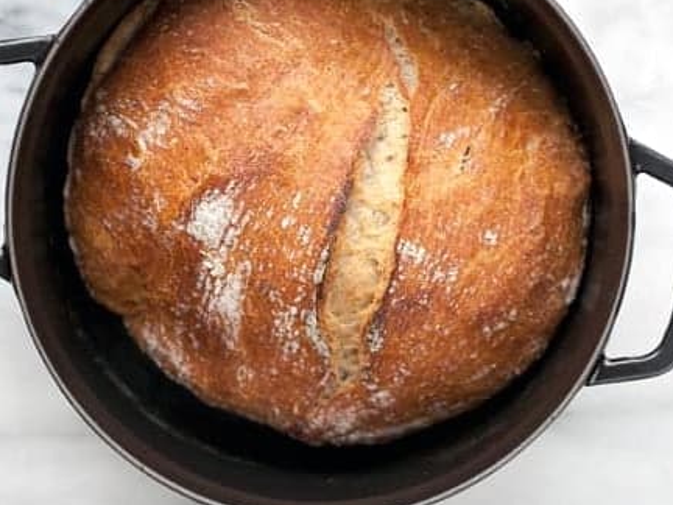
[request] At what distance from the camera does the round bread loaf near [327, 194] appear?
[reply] 0.832 metres
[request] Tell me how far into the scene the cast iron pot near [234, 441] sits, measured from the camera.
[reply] 0.907 metres
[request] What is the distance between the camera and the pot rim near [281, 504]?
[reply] 0.868 metres
